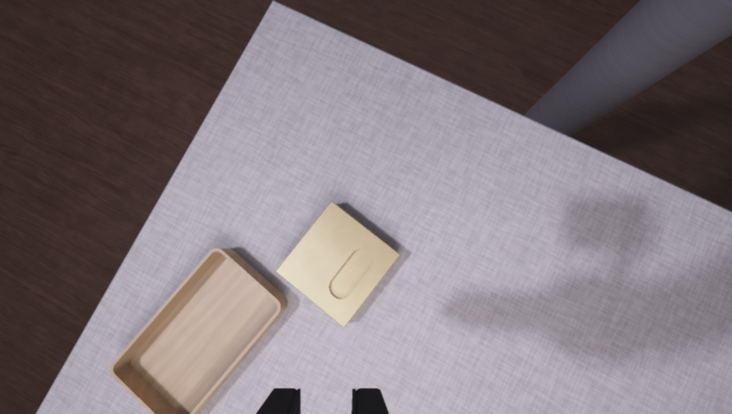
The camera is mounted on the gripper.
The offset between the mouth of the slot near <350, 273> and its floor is 3 mm.
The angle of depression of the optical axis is 83 deg.
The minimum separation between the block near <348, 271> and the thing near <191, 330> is 15 mm.
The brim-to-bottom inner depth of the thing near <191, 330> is 21 mm.
